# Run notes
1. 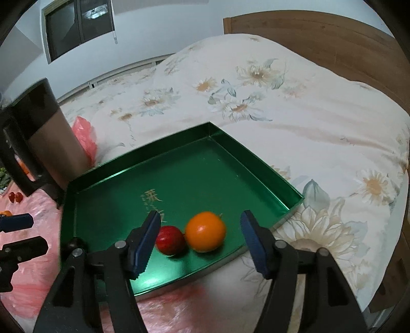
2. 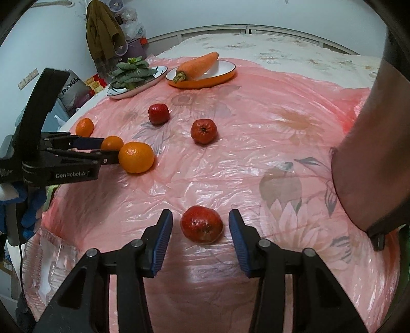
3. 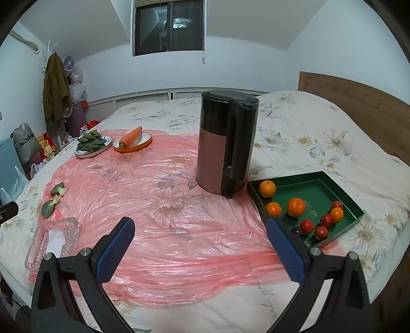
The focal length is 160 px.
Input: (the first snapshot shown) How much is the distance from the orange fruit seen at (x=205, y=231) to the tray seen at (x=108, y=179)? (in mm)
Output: 211
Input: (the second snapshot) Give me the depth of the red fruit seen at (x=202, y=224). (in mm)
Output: 108
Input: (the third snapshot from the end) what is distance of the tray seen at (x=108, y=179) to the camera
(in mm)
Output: 251
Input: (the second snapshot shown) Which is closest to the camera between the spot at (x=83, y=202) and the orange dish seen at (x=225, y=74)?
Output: spot at (x=83, y=202)
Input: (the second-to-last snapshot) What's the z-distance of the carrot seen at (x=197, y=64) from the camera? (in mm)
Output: 294
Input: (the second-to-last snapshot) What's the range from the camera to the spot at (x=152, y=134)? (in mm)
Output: 222
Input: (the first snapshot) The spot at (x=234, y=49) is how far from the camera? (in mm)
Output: 529
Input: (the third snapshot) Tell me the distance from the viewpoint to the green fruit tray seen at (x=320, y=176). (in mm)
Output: 424
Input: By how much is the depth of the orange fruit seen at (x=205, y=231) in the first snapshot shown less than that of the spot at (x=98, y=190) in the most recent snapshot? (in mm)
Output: 231
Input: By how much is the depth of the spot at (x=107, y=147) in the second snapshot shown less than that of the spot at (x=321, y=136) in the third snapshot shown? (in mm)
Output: 420
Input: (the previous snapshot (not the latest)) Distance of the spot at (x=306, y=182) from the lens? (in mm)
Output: 138
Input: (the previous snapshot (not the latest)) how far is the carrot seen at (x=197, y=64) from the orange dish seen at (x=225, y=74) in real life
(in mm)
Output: 70
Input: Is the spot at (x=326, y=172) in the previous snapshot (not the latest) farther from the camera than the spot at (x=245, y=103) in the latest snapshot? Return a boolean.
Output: False
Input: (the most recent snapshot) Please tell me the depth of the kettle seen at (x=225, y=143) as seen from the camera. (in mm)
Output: 322
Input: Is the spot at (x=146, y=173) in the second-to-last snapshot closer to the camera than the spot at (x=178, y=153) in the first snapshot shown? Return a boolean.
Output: True
